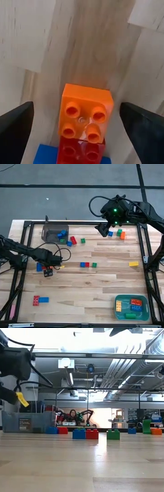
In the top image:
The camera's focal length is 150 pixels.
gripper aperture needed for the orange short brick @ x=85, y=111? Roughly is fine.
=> 3 cm
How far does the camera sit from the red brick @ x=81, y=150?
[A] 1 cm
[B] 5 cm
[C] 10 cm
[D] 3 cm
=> [C]
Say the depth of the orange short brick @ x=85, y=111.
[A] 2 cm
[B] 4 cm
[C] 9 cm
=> [C]
